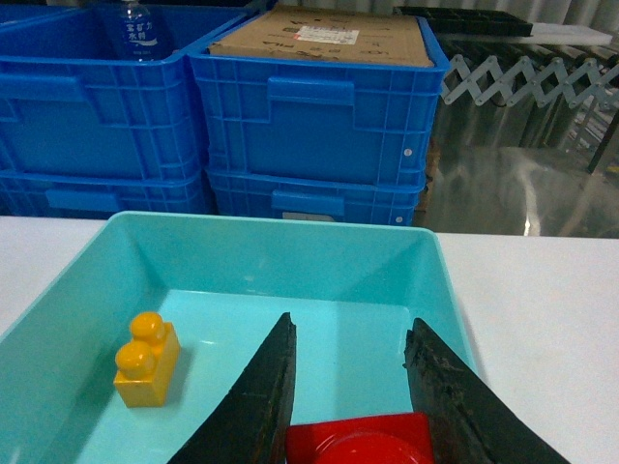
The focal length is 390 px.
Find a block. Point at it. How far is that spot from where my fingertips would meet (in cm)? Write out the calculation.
Where the fingertips would meet: pixel (350, 328), depth ≈ 10.1 cm
Block: pixel (147, 360), depth ≈ 30.2 cm
Ahead = object depth - fingertip depth = 30.2 - 10.1 = 20.1 cm
Right of the fingertips ≈ -14.1 cm
Down from the fingertips ≈ 7.0 cm
Distance = √(ahead² + right² + down²) = √(20.1² + (-14.1)² + 7.0²) = 25.5 cm
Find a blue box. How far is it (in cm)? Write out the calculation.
Pixel: (286, 118)
Edge pixels: (209, 133), (437, 99)
Apparent span = √((437 - 209)² + (133 - 99)²) = 231 px
Actual span ≈ 30.2 cm
Distance = focal length · actual span / apparent span = 390 · 30.2 / 231 = 51.0 cm
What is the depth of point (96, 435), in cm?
30.5
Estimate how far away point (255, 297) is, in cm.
43.0
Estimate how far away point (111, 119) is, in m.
0.486
